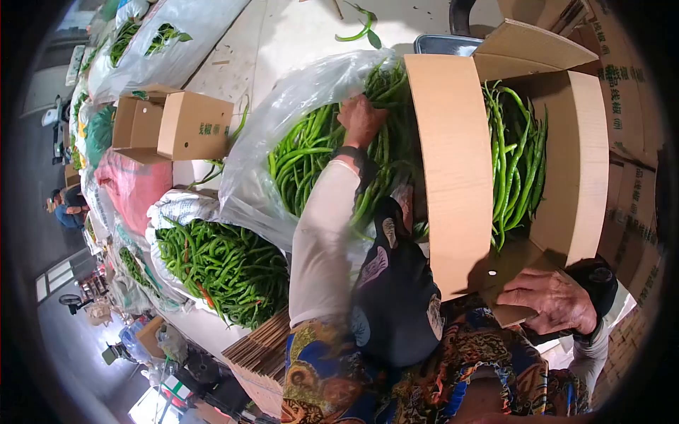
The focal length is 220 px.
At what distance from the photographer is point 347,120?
436mm

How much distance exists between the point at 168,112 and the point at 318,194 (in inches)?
20.49

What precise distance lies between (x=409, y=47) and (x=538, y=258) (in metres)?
0.61

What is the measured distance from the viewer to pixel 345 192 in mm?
326

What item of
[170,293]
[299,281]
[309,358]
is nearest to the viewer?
[309,358]

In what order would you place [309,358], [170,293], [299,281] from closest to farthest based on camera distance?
[309,358] → [299,281] → [170,293]

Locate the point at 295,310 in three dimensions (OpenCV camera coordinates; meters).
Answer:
(-0.053, 0.129, 0.225)

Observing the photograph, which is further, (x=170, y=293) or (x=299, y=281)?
(x=170, y=293)

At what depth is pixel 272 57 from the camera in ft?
1.82

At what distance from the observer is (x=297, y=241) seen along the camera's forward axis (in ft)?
0.94

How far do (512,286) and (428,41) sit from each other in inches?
20.65

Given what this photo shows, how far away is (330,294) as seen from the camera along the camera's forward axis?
0.23m

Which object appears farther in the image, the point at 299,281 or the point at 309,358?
the point at 299,281

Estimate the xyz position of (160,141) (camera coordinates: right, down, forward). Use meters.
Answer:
(-0.520, -0.170, 0.447)

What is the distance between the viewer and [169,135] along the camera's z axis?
43.5 cm

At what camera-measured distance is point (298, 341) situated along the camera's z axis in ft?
0.61

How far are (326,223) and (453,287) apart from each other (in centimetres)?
21.3

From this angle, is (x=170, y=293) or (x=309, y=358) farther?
(x=170, y=293)

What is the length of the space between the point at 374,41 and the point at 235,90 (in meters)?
0.49

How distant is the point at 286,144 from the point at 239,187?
214mm

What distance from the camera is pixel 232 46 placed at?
1.891 feet

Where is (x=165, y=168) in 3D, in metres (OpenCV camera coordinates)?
(-0.737, -0.132, 0.688)

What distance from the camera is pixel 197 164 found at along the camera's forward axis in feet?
2.42
